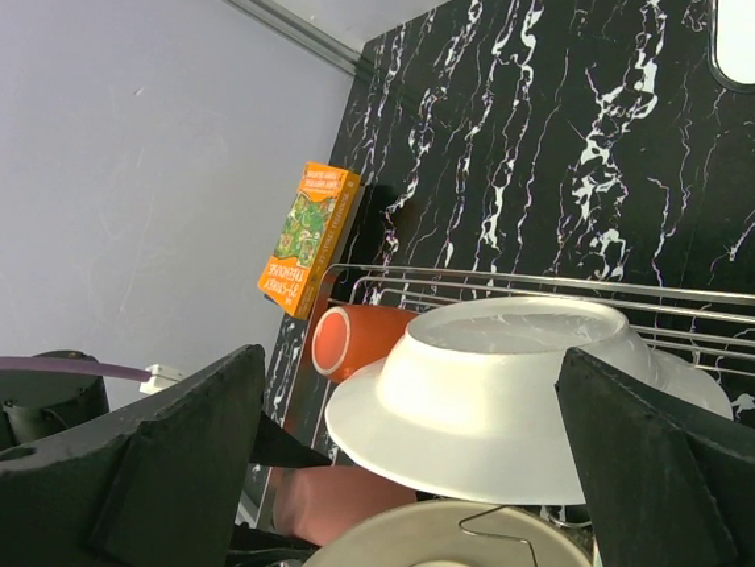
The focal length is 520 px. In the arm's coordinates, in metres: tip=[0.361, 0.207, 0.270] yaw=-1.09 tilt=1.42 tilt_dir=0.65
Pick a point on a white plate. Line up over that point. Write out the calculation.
White plate: at (409, 555)
Where the gripper would land: (739, 453)
Gap right in the picture ≈ -0.173 m
Gap up in the picture ≈ -0.051 m
Picture right, in the arm's axes = (cos(yaw), sin(yaw)) = (cos(-1.09), sin(-1.09)) = (0.462, -0.887)
Picture up, in the arm's axes = (-sin(yaw), cos(yaw)) = (0.887, 0.462)
Move = gap right × picture right + gap up × picture up = -0.173 × (0.462, -0.887) + (-0.051) × (0.887, 0.462) = (-0.125, 0.130) m
Target = tip + move = (0.361, 0.207) + (-0.125, 0.130) = (0.236, 0.337) m
Length of the move = √((-0.125)² + 0.130²) = 0.180 m
Lined up already (within 0.02 m)? 0.180 ≥ 0.02, so no
